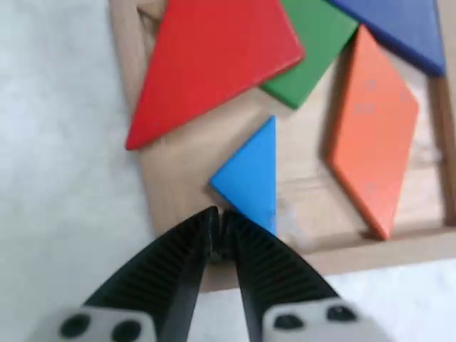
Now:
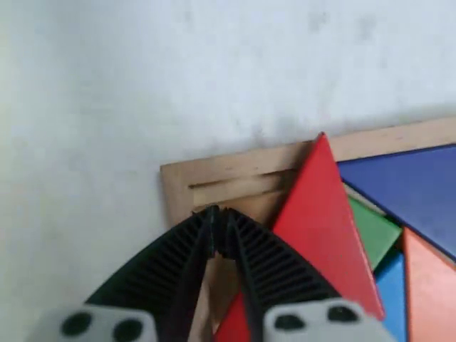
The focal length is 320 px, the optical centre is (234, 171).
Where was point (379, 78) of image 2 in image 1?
out of view
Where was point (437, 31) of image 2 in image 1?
out of view
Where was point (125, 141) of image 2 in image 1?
out of view
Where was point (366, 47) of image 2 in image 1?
out of view
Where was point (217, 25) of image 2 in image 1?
out of view
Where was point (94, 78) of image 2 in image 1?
out of view
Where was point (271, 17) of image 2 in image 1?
out of view
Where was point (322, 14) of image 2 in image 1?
out of view
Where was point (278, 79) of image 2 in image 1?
out of view
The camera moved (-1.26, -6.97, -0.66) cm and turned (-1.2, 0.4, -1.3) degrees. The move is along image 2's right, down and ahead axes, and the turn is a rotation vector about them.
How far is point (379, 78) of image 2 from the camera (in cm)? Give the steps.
Same point in image 1: out of view, so can't triangulate
Depth by eye ≈ 12.5 cm
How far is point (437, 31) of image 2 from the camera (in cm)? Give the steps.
Same point in image 1: out of view, so can't triangulate
Depth by eye ≈ 12.1 cm
